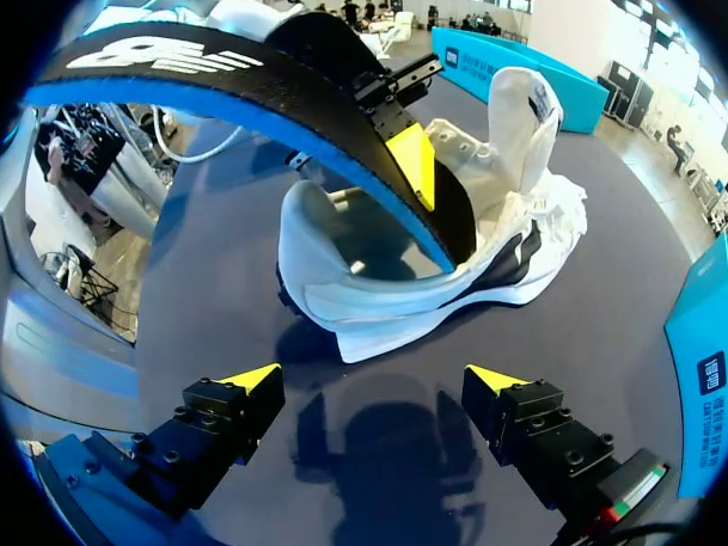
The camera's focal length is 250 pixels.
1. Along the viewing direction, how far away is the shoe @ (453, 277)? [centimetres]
12.5 cm
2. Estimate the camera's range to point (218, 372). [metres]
0.184 m
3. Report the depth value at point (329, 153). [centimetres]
6.6 cm
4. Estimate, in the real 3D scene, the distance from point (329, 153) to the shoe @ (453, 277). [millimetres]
90 mm
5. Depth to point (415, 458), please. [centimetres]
14.2 cm
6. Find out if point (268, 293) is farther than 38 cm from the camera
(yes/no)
no
